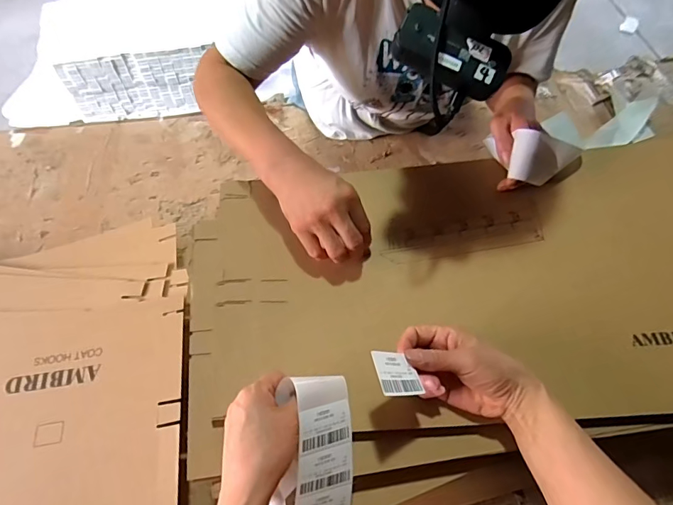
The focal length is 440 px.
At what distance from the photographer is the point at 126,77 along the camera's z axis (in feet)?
5.04

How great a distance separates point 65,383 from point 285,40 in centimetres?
54.2

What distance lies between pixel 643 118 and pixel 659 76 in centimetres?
17.0

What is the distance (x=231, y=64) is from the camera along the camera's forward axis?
22.49 inches

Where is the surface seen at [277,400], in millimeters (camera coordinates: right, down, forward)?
(-57, 143, 424)

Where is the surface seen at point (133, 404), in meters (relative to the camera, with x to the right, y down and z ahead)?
(-0.264, 0.198, 0.571)

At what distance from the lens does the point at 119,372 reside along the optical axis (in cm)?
59.3

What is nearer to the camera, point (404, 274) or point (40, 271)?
point (404, 274)

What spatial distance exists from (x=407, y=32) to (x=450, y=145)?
49.9 cm

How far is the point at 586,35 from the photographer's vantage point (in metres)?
1.91

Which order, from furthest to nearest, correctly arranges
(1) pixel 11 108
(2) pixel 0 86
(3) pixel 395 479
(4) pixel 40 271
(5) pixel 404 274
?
(2) pixel 0 86
(1) pixel 11 108
(4) pixel 40 271
(5) pixel 404 274
(3) pixel 395 479

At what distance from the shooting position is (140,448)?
0.54 m

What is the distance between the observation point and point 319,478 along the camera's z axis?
16.36 inches

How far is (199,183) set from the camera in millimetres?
849

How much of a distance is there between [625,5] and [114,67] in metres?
2.06

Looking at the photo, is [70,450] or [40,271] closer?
[70,450]

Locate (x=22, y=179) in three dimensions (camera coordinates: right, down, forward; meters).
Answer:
(-0.609, -0.141, 0.851)

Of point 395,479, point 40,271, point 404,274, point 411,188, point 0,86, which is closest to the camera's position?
point 395,479

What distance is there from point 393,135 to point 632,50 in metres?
1.52

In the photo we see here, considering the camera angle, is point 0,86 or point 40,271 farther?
point 0,86

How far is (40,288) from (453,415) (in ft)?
2.09

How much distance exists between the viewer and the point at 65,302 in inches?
26.14

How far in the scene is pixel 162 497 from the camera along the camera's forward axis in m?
0.51
